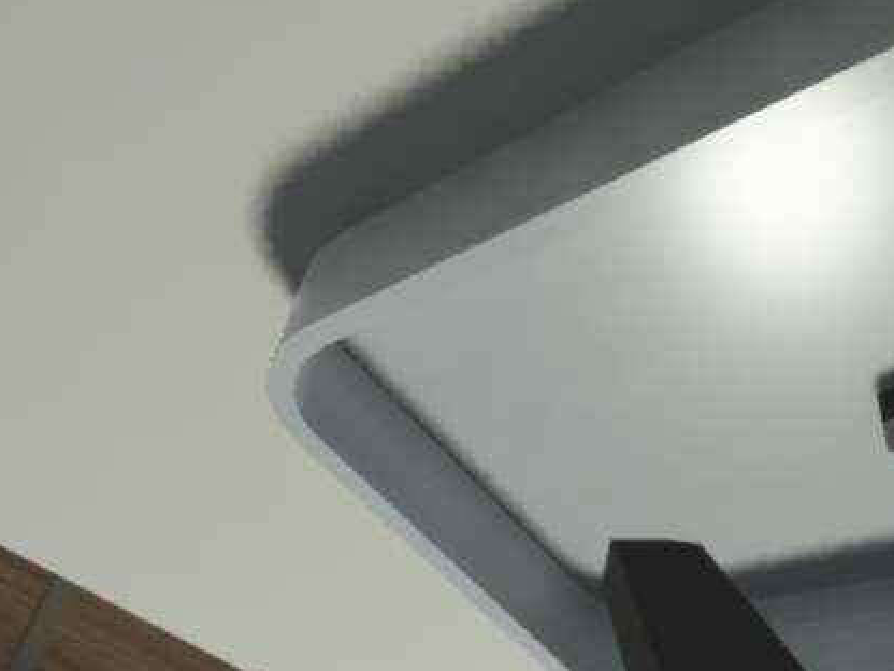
1. how far is the tray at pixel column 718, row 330 off the gripper centerline, left or right? Reply in plain English.
Best guess: 7.7 centimetres to the right.
2. from the fingertips, is the spot at pixel column 381, row 33 under 22 centimetres away
Yep.
3. how far forward must the claw go to be level with the tray
Reply in plain English.
The tray: 8.1 centimetres.
